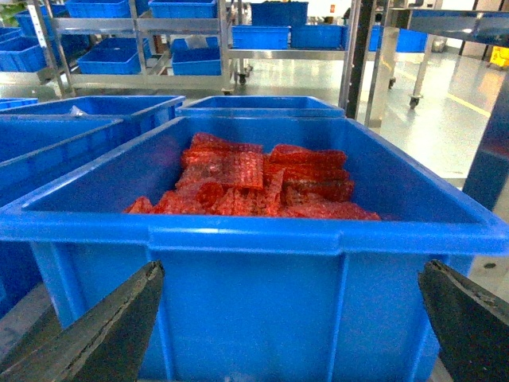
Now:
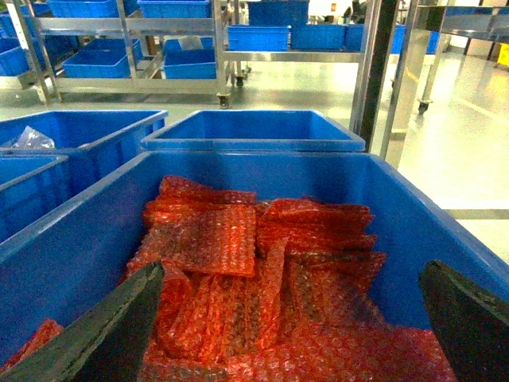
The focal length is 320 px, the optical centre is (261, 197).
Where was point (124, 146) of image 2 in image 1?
[156, 118]
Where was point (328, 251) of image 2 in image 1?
[313, 180]
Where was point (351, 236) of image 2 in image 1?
[331, 171]
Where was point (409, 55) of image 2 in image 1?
[382, 47]
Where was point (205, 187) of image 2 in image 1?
[225, 141]
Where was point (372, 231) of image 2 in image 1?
[347, 169]
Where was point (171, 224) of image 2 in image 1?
[202, 163]
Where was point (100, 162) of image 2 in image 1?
[141, 128]
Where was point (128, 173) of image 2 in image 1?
[172, 126]
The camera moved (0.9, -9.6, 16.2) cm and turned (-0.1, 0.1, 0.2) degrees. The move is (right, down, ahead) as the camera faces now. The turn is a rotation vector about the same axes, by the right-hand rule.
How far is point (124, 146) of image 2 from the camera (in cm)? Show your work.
Same point in image 1: (156, 118)
Lens distortion: small
Without the rotation = (156, 118) rotated by (0.1, -0.1, -0.2) degrees = (155, 118)
Disparity in x = 155 - 124 = 31 px
Pixels from centre = 155 - 261 = -106 px
Depth = (focal length * move right - pixels from centre * move ahead) / disparity = (320 * 0.9 - (-106) * 16.2) / 31 = (288 - (-1717.2)) / 31 = 2005.2 / 31 = 64.7 cm
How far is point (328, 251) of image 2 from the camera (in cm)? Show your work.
Same point in image 1: (313, 180)
Lens distortion: small
Without the rotation = (313, 180) rotated by (0.1, -0.1, -0.2) degrees = (312, 179)
Disparity in y = 179 - 251 = -72 px
Pixels from centre = 179 - 197 = -18 px
Depth = (focal length * move down - pixels from centre * move ahead) / disparity = (320 * (-9.6) - (-18) * 16.2) / (-72) = (-3072 - (-291.6)) / (-72) = -2780.4 / (-72) = 38.6 cm
